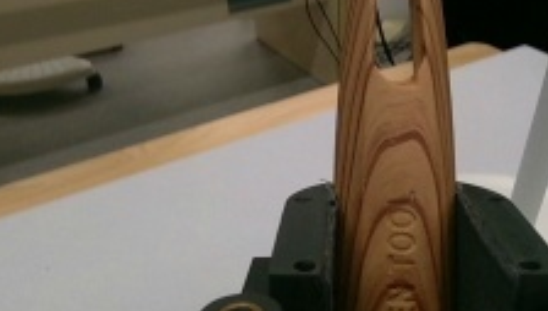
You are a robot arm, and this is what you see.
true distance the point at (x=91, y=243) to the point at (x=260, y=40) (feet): 6.3
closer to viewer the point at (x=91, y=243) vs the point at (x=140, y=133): point at (x=91, y=243)
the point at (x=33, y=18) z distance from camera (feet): 4.5
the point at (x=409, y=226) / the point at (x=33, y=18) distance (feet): 4.8
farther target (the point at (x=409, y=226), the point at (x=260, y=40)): point at (x=260, y=40)
